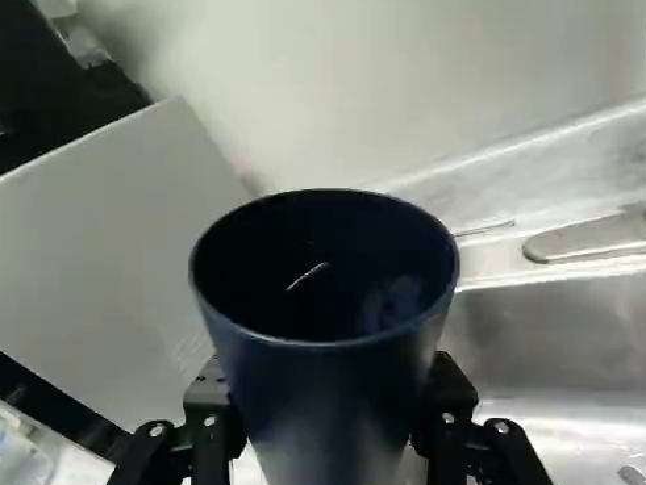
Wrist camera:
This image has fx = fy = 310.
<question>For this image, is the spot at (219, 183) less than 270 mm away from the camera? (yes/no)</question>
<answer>no</answer>
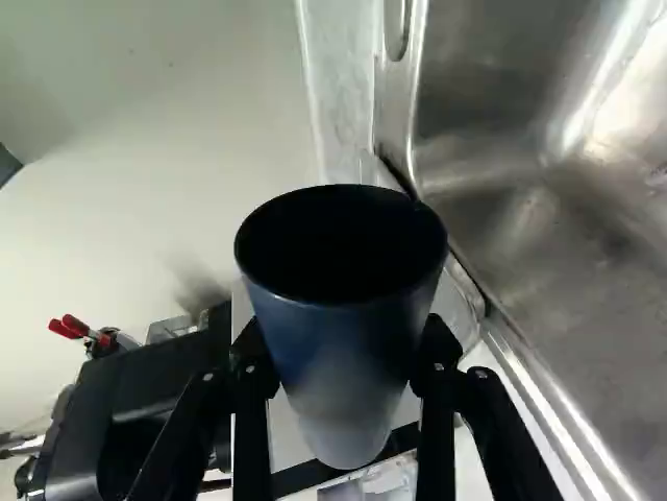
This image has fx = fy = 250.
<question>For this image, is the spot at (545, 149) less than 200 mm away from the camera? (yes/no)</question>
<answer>no</answer>
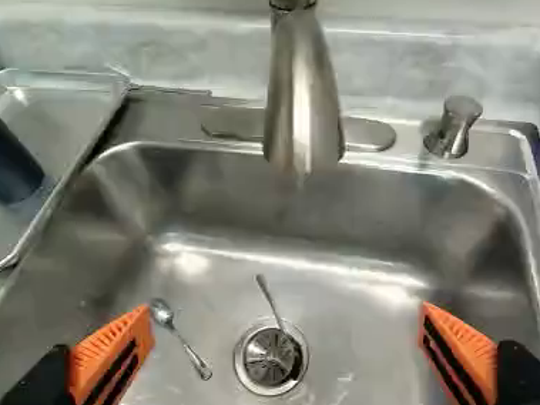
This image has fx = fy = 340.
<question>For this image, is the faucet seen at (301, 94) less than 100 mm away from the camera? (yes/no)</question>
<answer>no</answer>
